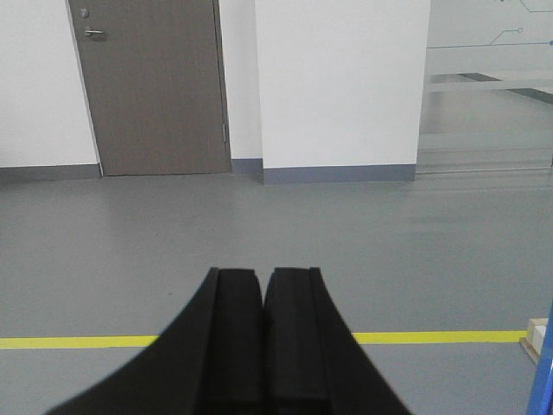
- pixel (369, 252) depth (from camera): 189 cm.
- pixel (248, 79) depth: 272 cm.
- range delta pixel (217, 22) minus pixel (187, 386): 253 cm.
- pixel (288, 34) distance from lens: 239 cm.
